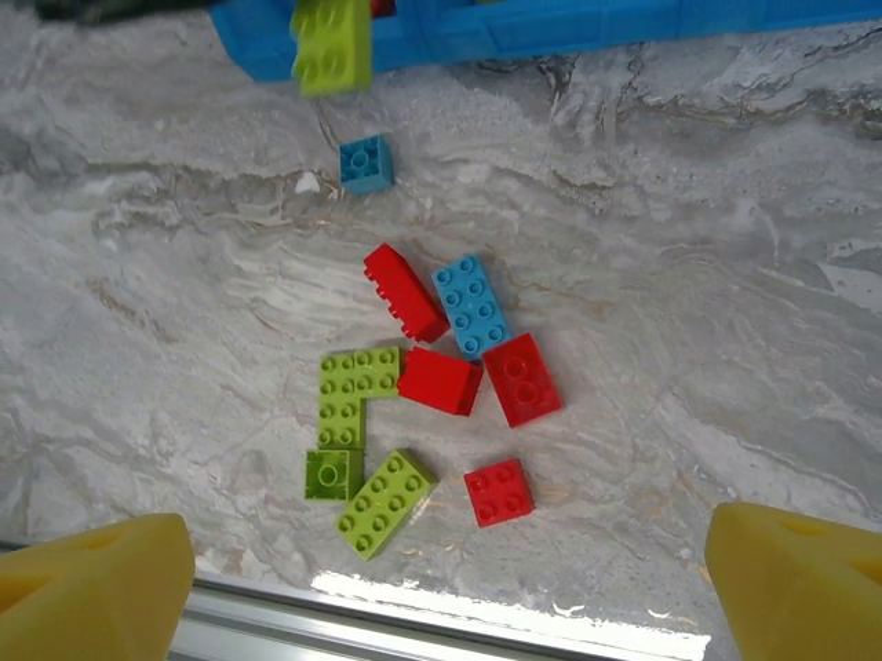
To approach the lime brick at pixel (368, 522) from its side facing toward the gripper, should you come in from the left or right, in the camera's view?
right
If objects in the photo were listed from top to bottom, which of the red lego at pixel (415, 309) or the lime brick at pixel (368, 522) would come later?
the lime brick
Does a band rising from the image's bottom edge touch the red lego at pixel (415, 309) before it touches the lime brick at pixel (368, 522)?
no
